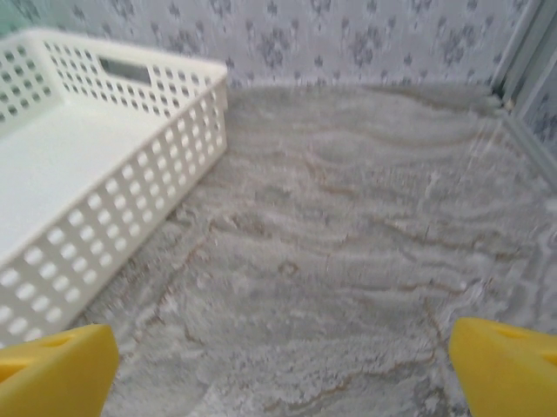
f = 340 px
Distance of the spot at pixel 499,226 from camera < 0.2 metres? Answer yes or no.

no

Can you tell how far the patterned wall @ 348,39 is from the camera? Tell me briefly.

0.419 metres from the camera.

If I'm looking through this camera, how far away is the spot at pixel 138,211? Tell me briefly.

0.246 metres, roughly.

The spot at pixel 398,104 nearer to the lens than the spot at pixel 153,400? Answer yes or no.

no

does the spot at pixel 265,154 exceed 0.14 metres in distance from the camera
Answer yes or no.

yes

